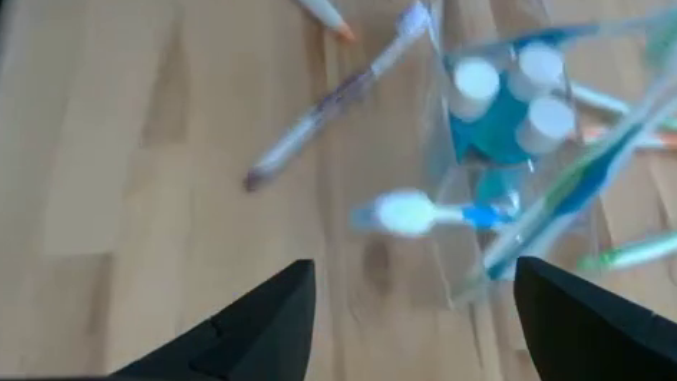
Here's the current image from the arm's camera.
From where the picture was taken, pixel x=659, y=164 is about 11.8 inches away.
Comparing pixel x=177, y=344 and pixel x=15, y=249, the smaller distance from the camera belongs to pixel x=177, y=344.
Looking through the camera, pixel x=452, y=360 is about 9.7 inches away.
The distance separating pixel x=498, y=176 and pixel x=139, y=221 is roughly 8.6 inches.
